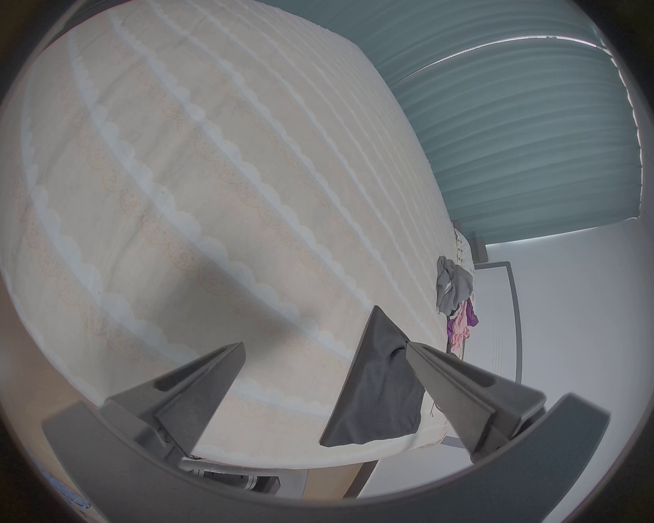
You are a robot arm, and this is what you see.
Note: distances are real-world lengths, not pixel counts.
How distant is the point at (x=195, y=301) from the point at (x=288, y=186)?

roughly 0.142 metres

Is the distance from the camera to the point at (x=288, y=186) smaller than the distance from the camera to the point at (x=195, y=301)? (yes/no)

no

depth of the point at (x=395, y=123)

roughly 0.569 metres

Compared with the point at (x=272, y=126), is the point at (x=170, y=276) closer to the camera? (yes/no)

yes

